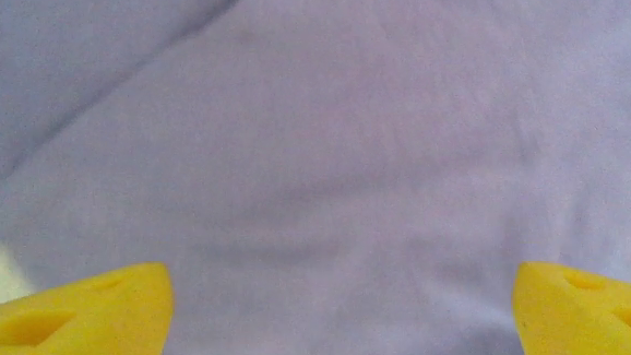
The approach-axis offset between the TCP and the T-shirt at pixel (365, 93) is 79 mm.
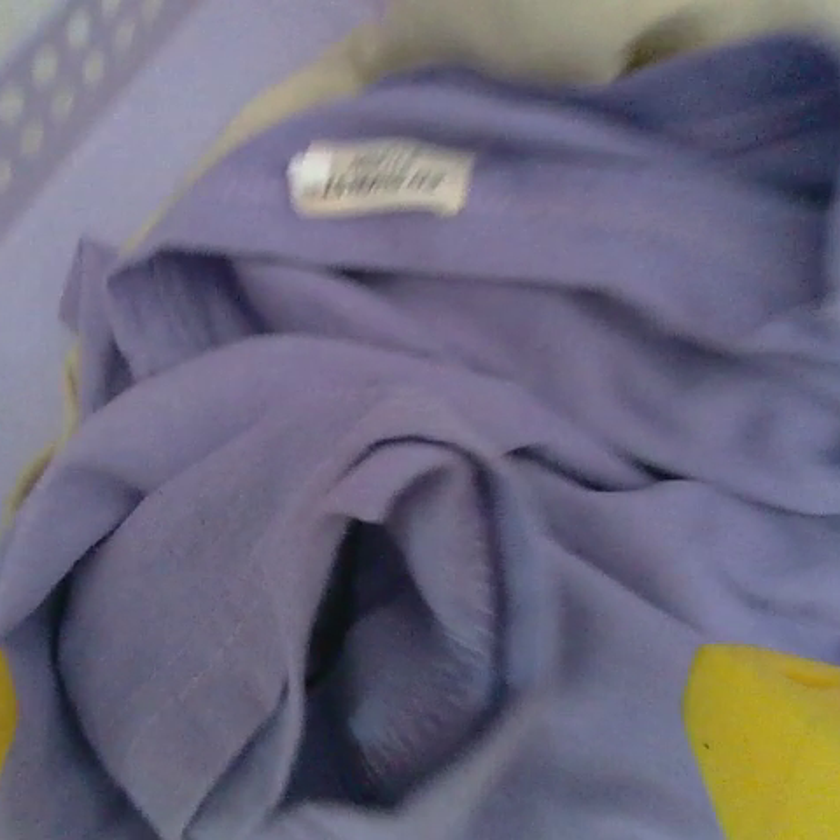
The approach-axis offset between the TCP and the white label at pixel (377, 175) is 107 mm.
